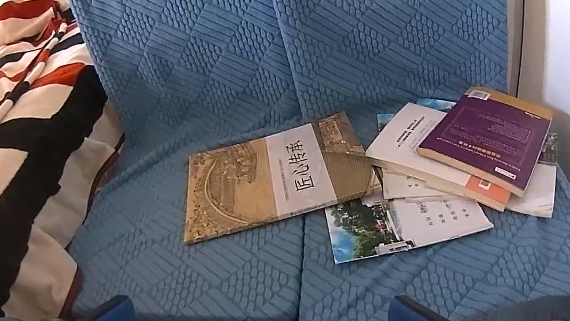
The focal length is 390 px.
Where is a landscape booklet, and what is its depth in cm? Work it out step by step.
Location: (295, 171)
Edge pixels: (186, 201), (363, 151)
Apparent size = sqrt((363 - 186)^2 + (201 - 151)^2) = 184 px
Real size ≈ 27.3 cm
Distance = focal length * real size / apparent size = 390 * 27.3 / 184 = 57.9 cm
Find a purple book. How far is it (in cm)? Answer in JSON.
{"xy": [490, 135], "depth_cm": 47.5}
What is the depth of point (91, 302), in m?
0.493
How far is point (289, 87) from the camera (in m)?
0.636
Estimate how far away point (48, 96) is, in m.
0.653
